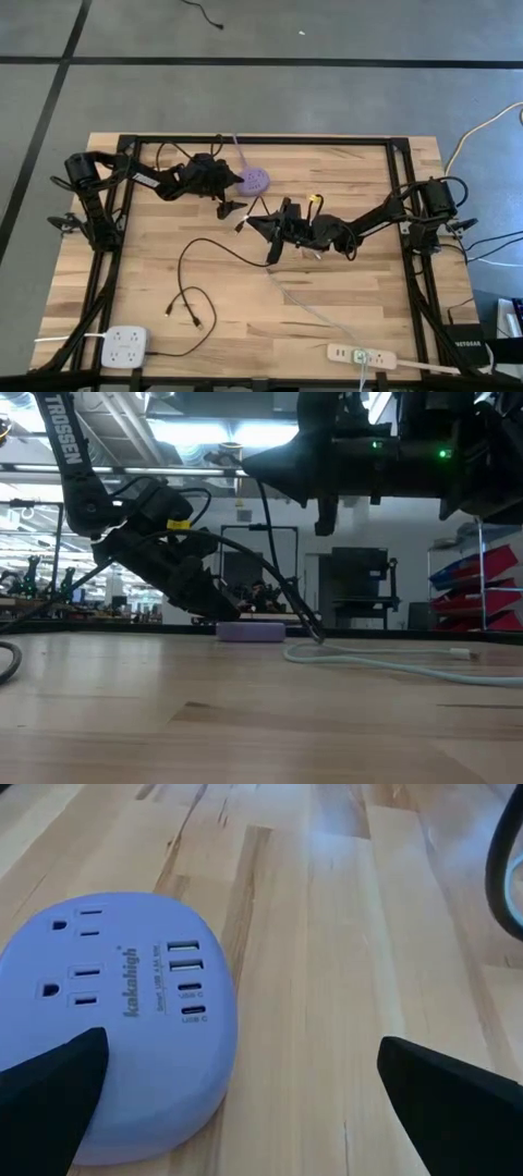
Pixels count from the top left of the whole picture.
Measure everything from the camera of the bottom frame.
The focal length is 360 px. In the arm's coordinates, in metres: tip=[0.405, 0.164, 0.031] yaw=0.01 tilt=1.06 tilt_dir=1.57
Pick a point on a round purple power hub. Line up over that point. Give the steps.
Round purple power hub: at (120, 1034)
Spot straight below the gripper: (238, 1097)
Gap right in the image ≈ -0.039 m
Gap up in the image ≈ 0.007 m
Image right, in the arm's axes = (cos(yaw), sin(yaw)) = (cos(0.01), sin(0.01)) = (1.000, 0.010)
Image up, in the arm's axes = (-sin(yaw), cos(yaw)) = (-0.010, 1.000)
Move = gap right * image right + gap up * image up = -0.039 * (1.000, 0.010) + 0.007 * (-0.010, 1.000) = (-0.039, 0.007) m
Goal = tip + move = (0.405, 0.164) + (-0.039, 0.007) = (0.366, 0.171) m
Distance to move = sqrt((-0.039)^2 + 0.007^2) = 0.040 m
Already lined up (within 0.02 m)? 0.040 >= 0.02, so no
